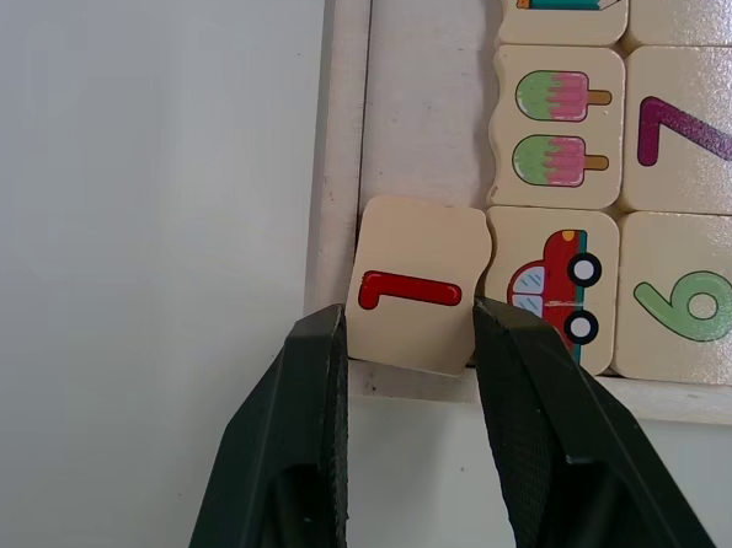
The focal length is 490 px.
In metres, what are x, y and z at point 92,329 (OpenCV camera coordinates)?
(-0.067, 0.014, 0.117)

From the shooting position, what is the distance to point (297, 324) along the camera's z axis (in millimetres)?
87

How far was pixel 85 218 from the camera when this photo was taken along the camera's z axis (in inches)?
4.60

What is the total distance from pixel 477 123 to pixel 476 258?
0.102 ft

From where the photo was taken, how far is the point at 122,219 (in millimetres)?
116

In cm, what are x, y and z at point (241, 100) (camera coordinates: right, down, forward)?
(-3.0, -4.1, 11.4)

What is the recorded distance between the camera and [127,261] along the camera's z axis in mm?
116

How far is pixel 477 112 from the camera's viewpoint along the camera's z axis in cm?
10.7

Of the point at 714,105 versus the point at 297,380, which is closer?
the point at 297,380

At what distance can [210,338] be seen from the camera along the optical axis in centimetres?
11.5

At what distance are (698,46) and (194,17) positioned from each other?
115 mm

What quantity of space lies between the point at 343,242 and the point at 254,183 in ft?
0.085

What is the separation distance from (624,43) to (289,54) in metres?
0.075

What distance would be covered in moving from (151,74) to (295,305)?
0.066m

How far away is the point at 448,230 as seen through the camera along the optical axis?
0.337 feet

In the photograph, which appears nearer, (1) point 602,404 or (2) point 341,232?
(1) point 602,404

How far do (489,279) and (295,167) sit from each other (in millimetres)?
51

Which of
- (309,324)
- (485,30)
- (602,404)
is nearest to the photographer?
(602,404)

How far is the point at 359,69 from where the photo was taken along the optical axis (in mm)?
110

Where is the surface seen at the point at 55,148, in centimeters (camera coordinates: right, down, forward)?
(-7.7, -3.1, 11.7)

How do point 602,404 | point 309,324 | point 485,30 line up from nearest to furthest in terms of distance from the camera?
point 602,404 < point 309,324 < point 485,30

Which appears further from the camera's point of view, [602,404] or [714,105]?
[714,105]

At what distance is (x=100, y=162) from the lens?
4.59 inches
